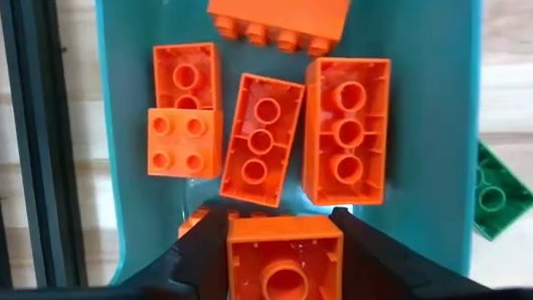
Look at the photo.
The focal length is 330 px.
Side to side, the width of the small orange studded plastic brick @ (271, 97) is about 3.1 cm.
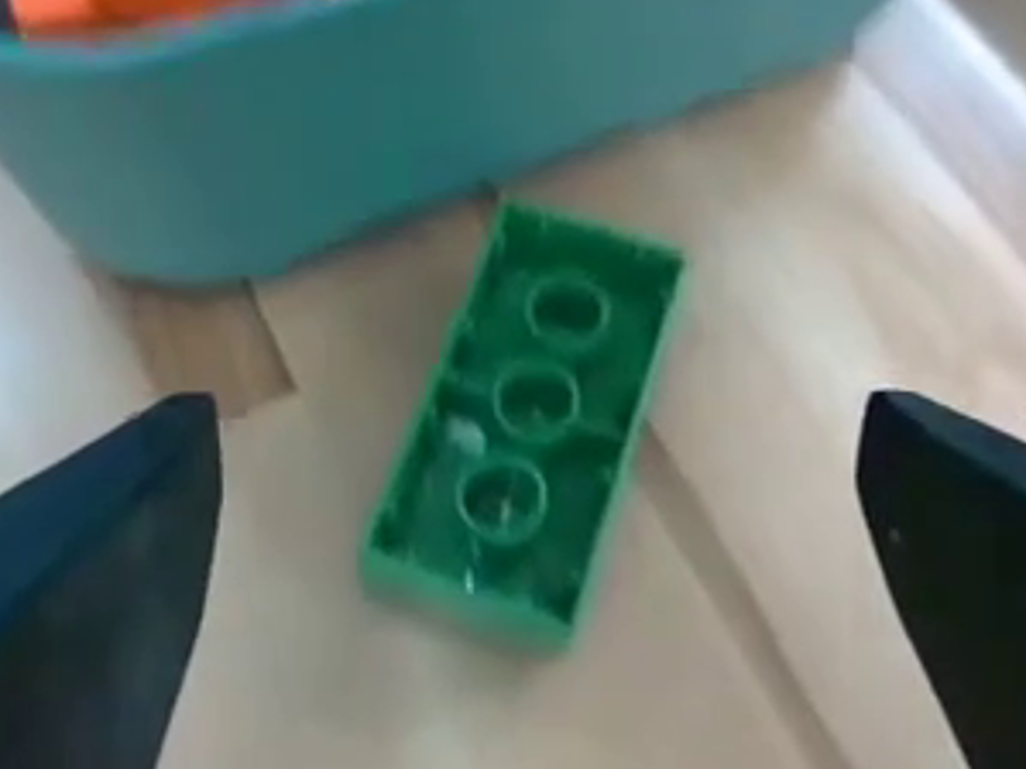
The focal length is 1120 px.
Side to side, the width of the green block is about 3.1 cm.
